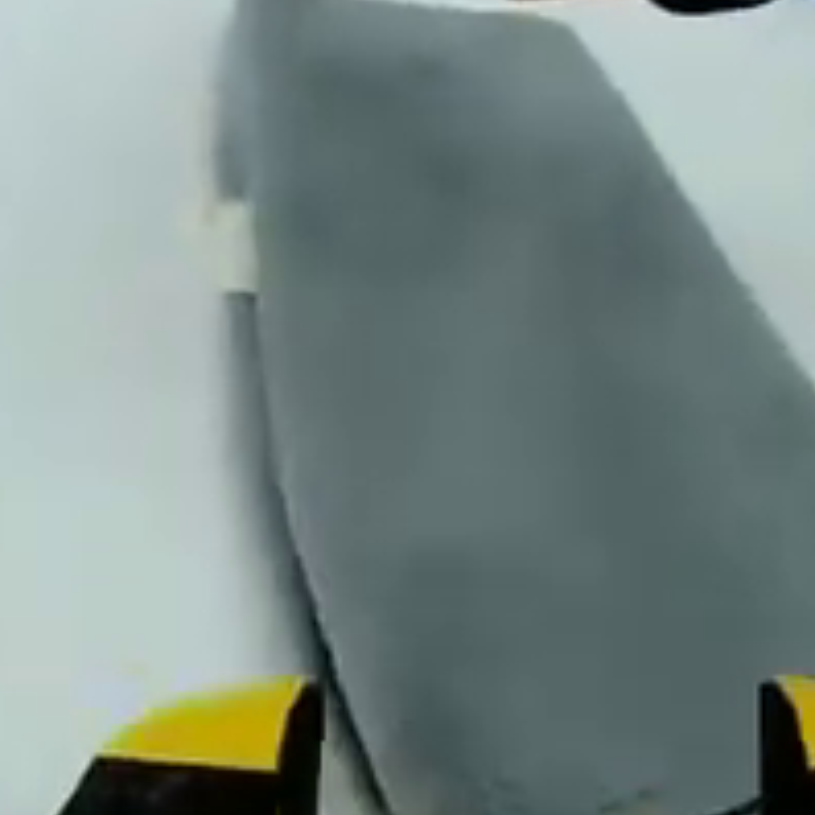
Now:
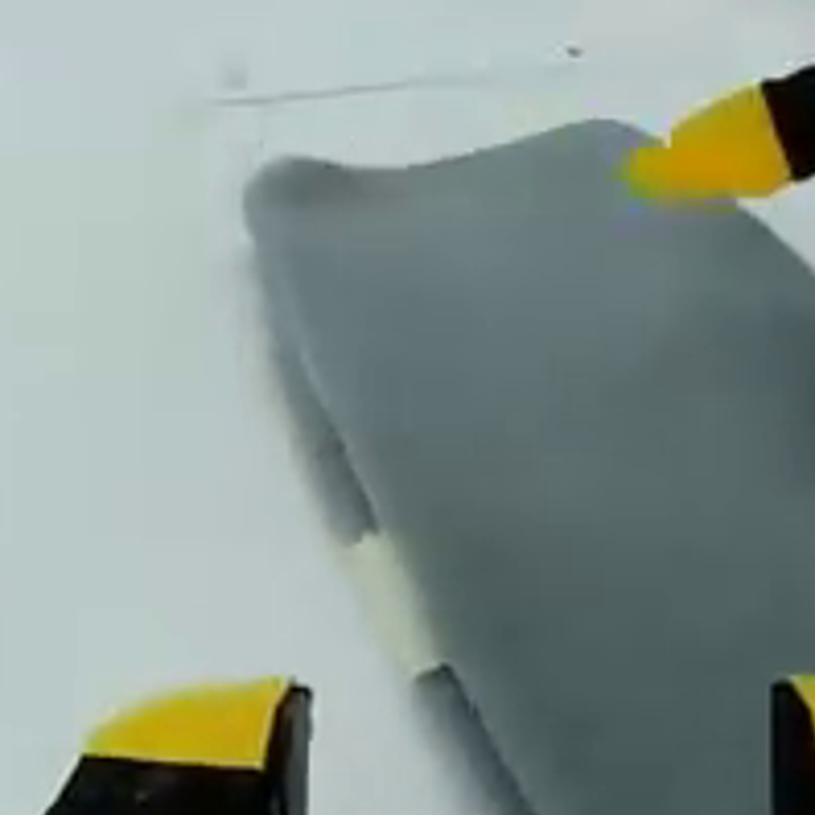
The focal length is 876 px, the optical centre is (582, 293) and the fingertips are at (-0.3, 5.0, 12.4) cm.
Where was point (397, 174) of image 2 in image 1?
[363, 2]
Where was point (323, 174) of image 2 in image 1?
out of view
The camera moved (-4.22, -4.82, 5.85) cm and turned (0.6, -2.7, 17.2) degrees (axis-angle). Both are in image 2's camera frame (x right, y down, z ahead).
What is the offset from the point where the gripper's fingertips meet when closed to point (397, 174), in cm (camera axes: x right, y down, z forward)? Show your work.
In image 1: (363, 2)
Lens distortion: too large to triangulate
Estimated depth ~ 35.0 cm
Right of the camera ~ -7.6 cm
Down from the camera ~ -4.9 cm
From the fingertips = (right, down, depth) - fingertips = (-7.6, -4.9, 35.0) - (-0.3, 5.0, 12.4) = (-7.3, -9.9, 22.6) cm
Is that point where the fingertips would close? no
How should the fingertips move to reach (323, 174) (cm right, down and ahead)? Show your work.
In image 1: out of view, so can't triangulate
Estimated depth ~ 34.0 cm
Right of the camera ~ -10.5 cm
Down from the camera ~ -4.8 cm
From the fingertips = (right, down, depth) - fingertips = (-10.5, -4.8, 34.0) - (-0.3, 5.0, 12.4) = (-10.2, -9.8, 21.6) cm
Is that point where the fingertips would close? no
